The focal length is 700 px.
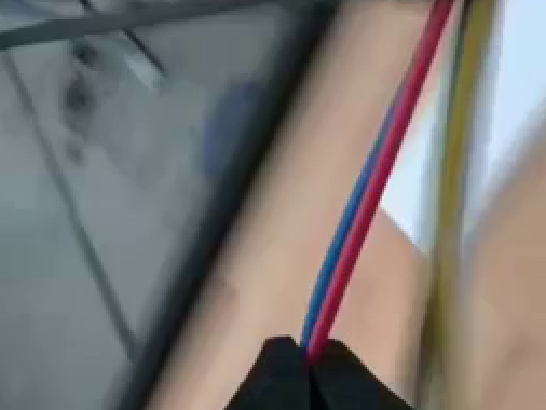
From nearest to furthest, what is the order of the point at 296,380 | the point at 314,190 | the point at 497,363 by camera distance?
1. the point at 296,380
2. the point at 497,363
3. the point at 314,190

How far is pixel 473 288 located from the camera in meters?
0.26

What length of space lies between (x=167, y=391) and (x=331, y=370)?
13.81 inches

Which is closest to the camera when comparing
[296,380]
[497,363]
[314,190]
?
[296,380]

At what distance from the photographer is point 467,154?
26.8 cm

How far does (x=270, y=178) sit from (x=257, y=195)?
0.01 metres

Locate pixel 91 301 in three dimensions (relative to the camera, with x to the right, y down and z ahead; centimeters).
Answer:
(-66.7, 35.3, 252.1)

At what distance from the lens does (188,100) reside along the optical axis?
222.1 cm

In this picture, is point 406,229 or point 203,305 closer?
point 406,229

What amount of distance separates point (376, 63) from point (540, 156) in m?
0.11

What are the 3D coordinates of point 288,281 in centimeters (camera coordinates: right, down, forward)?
(0.7, 3.9, 35.1)

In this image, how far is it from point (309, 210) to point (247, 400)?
27.0 cm

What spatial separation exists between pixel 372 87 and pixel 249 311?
133 millimetres

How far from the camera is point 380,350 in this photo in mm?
290

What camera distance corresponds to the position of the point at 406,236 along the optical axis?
0.29 m

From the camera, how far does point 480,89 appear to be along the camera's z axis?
0.27 metres

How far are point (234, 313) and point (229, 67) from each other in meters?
1.74

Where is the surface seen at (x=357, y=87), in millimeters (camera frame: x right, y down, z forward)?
(40, -56, 341)

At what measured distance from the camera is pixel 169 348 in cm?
42.6

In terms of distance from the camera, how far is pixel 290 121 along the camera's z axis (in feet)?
1.24

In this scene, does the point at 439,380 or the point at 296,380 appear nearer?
the point at 296,380

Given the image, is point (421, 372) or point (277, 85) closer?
point (421, 372)

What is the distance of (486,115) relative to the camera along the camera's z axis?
0.866 feet
